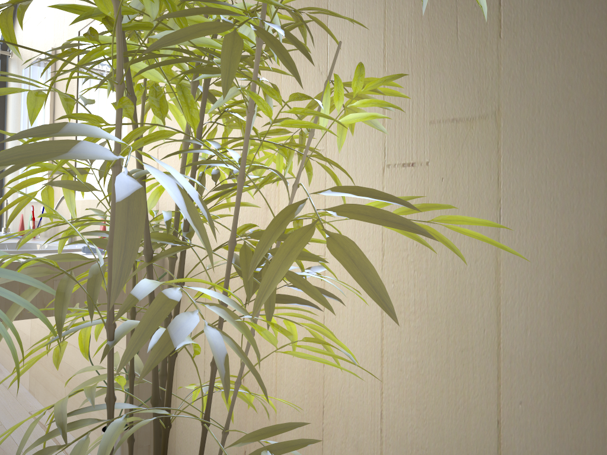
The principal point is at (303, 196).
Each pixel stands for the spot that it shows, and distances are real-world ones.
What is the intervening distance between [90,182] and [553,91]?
7.10 feet

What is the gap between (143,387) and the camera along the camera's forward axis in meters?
1.82

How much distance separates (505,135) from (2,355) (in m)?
3.27

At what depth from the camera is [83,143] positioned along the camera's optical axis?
1.24 feet

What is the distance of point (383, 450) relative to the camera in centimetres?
110

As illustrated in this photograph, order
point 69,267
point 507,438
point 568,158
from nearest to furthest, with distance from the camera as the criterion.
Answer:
1. point 568,158
2. point 507,438
3. point 69,267

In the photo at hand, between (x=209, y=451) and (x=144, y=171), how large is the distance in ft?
4.18

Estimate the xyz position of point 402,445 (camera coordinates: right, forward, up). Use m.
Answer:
(0.20, 1.07, -0.51)

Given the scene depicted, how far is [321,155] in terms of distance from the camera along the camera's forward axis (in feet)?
2.55

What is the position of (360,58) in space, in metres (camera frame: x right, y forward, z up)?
(0.13, 1.19, 0.31)

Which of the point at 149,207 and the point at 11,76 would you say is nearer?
the point at 149,207

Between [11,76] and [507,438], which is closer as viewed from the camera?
[507,438]

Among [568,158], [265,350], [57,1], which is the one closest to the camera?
[568,158]

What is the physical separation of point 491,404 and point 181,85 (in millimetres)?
760

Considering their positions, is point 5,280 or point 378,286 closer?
point 378,286

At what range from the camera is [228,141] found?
84cm

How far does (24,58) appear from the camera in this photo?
11.5ft

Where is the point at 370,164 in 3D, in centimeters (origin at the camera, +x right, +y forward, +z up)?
(15, 116, 7)

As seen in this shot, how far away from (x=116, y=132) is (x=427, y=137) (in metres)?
0.65

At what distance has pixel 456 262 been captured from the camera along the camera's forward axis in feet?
3.23

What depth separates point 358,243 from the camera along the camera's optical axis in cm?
118

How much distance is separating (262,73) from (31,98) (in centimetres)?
79

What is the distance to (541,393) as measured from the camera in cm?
86
